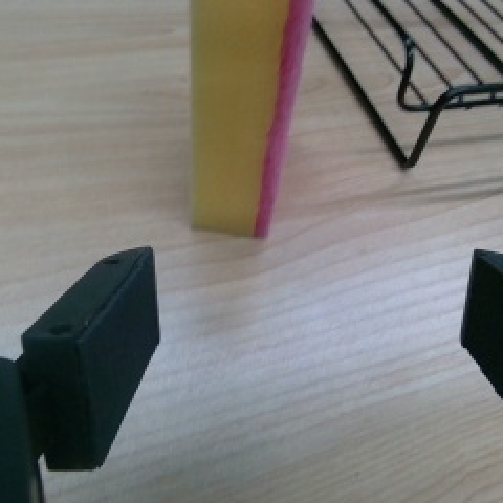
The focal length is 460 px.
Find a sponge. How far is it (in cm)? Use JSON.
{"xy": [248, 32], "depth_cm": 11.9}
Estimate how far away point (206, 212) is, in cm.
17.5
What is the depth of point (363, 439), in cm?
14.2
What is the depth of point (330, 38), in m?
0.27
